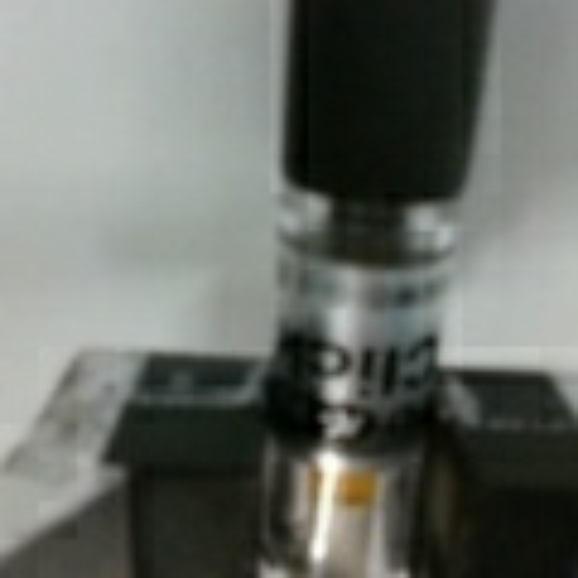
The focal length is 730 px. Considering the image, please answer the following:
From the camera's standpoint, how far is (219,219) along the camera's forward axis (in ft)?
0.345

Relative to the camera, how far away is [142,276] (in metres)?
0.106
